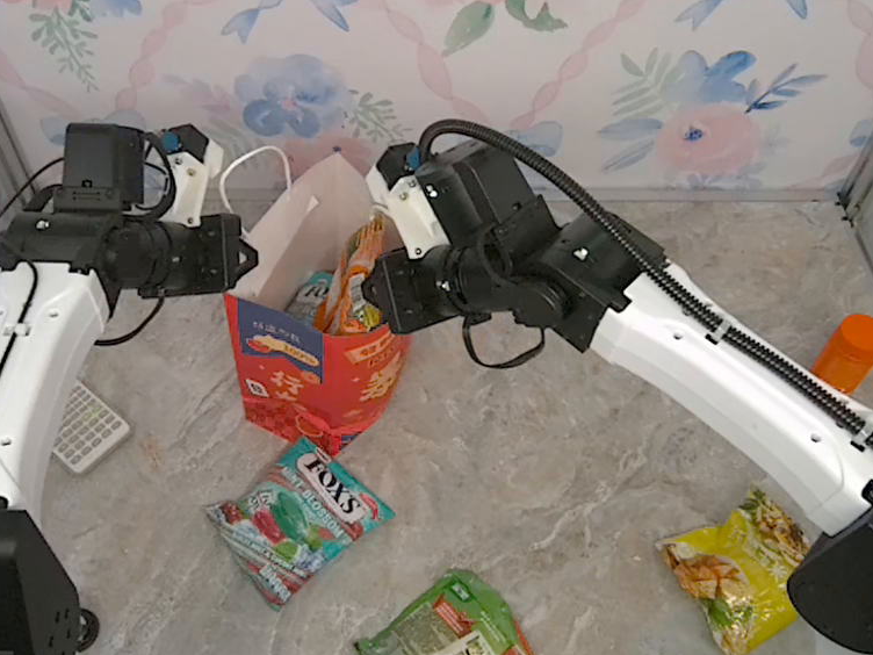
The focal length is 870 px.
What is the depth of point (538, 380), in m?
1.043
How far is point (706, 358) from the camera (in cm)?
51.3
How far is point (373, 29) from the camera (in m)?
1.066
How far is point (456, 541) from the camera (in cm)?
91.5
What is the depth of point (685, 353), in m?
0.517
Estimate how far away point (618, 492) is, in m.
0.952
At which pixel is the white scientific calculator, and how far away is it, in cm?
(89, 426), 98.2 cm
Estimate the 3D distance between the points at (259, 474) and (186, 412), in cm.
12.3
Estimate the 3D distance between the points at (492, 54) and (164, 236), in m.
0.557
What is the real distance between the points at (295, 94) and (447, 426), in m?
0.480
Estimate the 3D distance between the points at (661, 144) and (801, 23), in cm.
23.2
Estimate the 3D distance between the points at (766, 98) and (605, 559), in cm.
65.0
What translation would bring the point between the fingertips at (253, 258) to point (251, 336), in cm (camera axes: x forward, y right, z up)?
-1.2, 0.0, -7.5
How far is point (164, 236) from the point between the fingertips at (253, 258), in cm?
14.2
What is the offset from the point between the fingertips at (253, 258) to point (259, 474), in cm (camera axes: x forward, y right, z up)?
11.9, -1.3, -23.5
